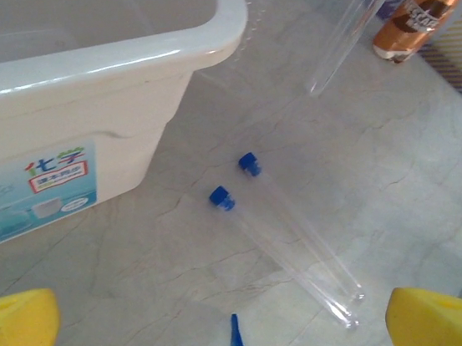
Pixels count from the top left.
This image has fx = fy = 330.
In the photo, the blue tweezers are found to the right of the gripper.
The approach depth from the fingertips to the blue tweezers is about nine centimetres.
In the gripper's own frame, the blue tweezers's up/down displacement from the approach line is fourteen centimetres down.
